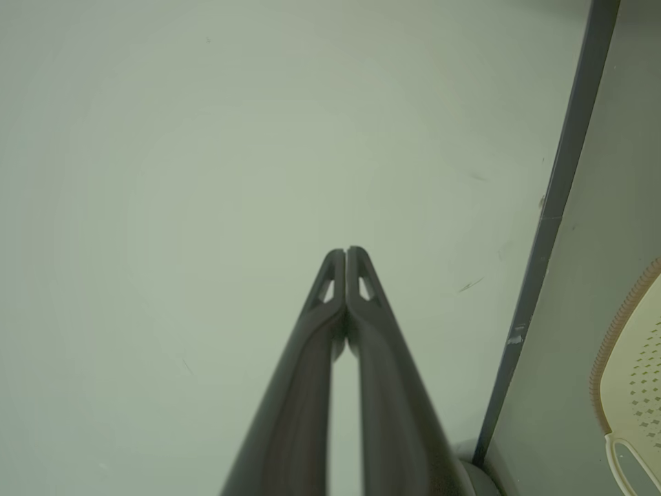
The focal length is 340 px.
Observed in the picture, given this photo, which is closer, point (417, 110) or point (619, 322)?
point (619, 322)

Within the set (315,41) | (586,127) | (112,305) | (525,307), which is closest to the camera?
(315,41)

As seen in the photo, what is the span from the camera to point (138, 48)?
1.355ft

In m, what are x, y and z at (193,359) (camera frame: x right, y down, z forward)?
(-0.296, 0.242, 0.731)

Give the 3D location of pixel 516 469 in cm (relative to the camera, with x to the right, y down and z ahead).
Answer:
(52.2, 62.0, 92.8)

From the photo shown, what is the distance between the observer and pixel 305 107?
0.487 meters

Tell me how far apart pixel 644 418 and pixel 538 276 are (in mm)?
356

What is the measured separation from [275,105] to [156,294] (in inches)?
15.97

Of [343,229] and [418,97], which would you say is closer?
[418,97]

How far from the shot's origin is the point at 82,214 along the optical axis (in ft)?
1.699

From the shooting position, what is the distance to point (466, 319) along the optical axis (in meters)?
0.786

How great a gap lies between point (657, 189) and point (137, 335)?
0.894 meters

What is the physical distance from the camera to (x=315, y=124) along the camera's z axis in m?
0.503

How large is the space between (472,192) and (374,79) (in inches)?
10.39

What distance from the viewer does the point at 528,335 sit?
0.805m

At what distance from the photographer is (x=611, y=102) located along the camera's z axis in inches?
19.21

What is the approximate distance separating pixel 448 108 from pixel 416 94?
0.188ft

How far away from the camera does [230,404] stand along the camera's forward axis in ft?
2.741

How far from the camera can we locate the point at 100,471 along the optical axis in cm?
92.4

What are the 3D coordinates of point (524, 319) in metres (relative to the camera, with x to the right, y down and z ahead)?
(0.459, 0.170, 0.795)

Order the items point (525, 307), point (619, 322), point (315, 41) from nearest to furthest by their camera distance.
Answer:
point (619, 322) < point (315, 41) < point (525, 307)

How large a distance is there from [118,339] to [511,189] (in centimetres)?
80.1

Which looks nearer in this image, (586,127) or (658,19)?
(658,19)
